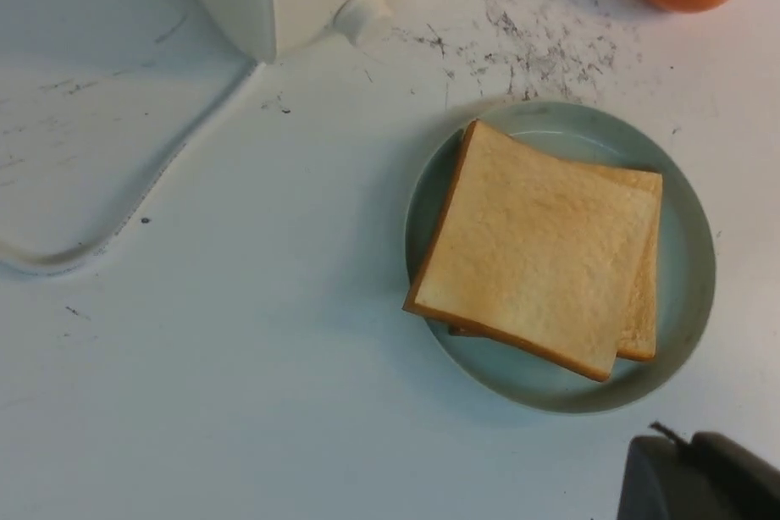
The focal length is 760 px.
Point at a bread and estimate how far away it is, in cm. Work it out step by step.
Position in the image: (524, 278)
Endpoints: (441, 215), (631, 285)
Apparent size = √((631 - 441)² + (285 - 215)²) = 202 px
Real size ≈ 11.0 cm
Depth = focal length · real size / apparent size = 760 · 11.0 / 202 = 41.4 cm
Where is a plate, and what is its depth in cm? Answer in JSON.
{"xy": [573, 132], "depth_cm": 46.8}
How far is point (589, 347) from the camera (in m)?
0.401
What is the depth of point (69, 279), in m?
0.402
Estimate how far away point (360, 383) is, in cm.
42.0
